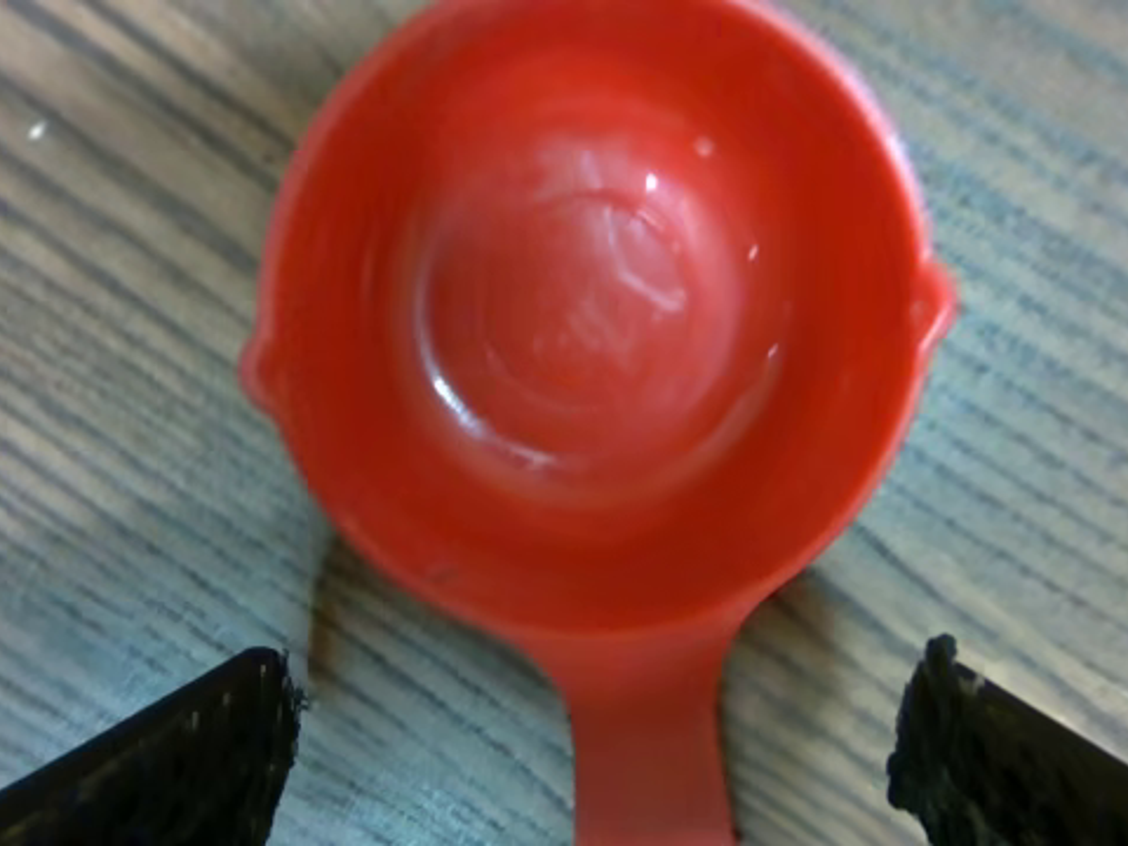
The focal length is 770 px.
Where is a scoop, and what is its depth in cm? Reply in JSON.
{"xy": [605, 292], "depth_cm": 9.8}
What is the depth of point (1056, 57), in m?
0.106
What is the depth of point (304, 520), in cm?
10.3
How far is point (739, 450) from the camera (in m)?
0.097
